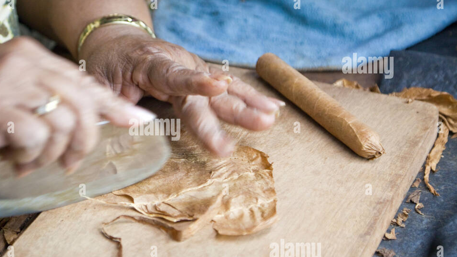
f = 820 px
the tobacco leaf scrap @ (206, 192) camera depth	69.0 centimeters
distance between the curved metal blade @ (11, 194) and the gold bangle bracelet @ (110, 21)	26.2 centimeters
range delta the rolled cigar @ (319, 106) minus the curved metal blade @ (11, 194)	12.8 centimeters
sensor-to-gold bangle bracelet distance	82.9 centimeters
range to the surface at (387, 150)	73.4 centimeters
the surface at (382, 194) distance from viewpoint	68.2 centimeters
estimated depth of the surface at (333, 148)	73.9 centimeters
